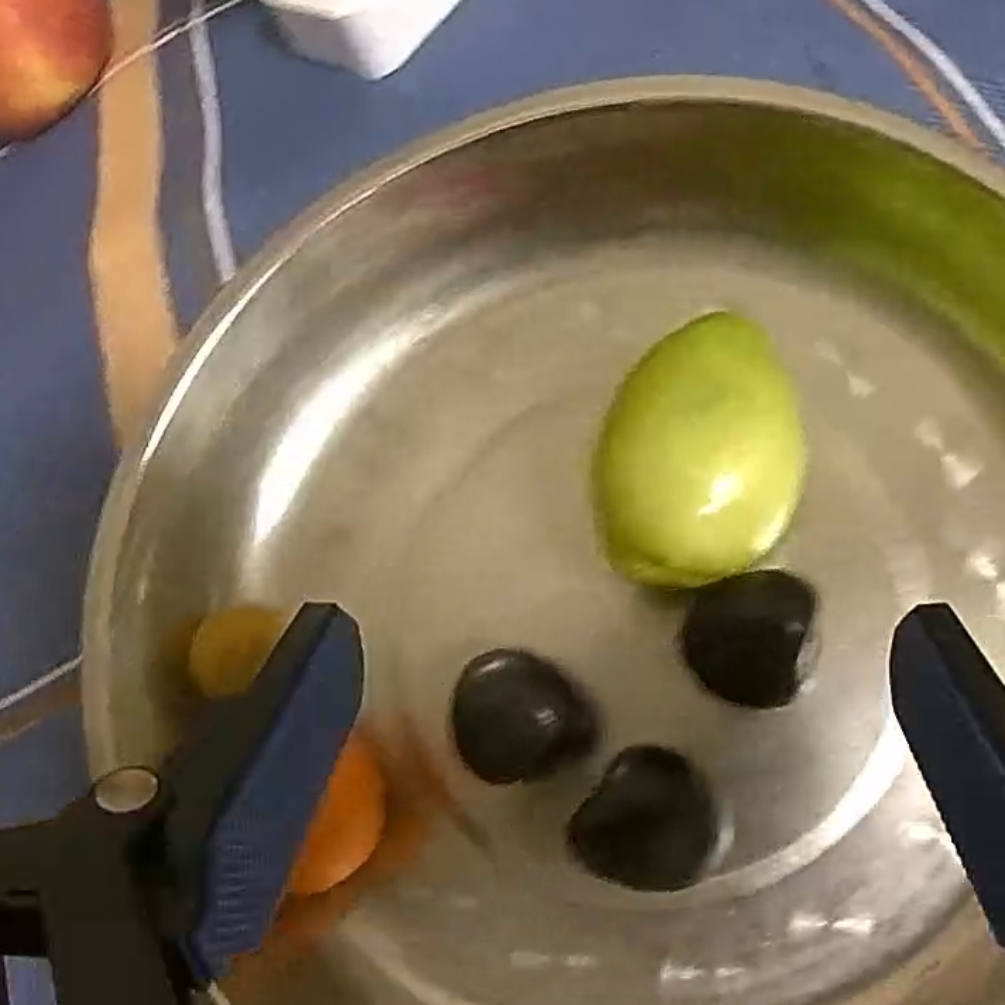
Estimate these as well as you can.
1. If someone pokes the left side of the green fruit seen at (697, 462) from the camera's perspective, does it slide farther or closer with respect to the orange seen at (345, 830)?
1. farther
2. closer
1.
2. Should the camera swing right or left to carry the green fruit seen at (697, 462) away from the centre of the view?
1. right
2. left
2.
